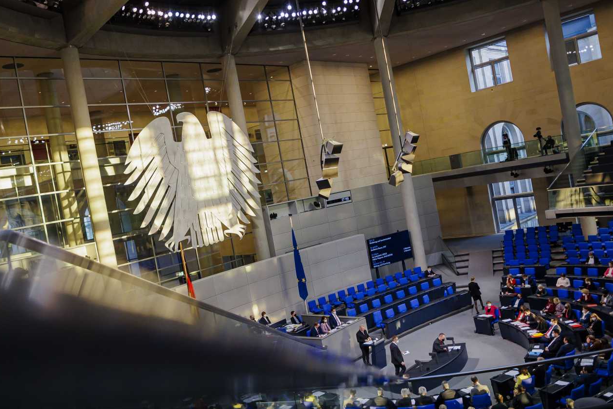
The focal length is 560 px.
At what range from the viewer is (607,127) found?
19.2 metres

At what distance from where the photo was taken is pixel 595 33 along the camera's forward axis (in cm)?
2183

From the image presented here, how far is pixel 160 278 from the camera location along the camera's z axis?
53.1 feet

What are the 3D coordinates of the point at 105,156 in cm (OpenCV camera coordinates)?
(-566, -134, 1573)

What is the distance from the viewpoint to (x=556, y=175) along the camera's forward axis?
68.4ft

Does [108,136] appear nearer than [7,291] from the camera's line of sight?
No

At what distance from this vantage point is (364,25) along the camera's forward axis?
2028 centimetres

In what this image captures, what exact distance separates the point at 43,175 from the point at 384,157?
15.0 meters

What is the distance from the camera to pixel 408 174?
2088cm

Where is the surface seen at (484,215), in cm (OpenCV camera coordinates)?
(833, 53, 2661)

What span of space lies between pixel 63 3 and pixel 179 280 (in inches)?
311

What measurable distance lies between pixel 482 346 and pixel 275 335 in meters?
12.1

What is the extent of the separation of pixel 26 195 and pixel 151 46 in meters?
5.57

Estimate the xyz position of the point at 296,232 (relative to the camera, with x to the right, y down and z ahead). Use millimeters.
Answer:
(-354, 993, 19792)

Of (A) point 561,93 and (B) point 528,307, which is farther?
(A) point 561,93

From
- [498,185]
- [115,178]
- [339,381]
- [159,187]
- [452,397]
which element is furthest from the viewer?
[498,185]

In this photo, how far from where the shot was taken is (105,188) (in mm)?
15591

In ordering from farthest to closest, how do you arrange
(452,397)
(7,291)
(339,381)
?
1. (452,397)
2. (339,381)
3. (7,291)

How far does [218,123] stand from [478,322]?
843 cm

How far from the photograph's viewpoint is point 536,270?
17225 millimetres

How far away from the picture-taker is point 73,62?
547 inches

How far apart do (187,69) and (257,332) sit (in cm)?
1696
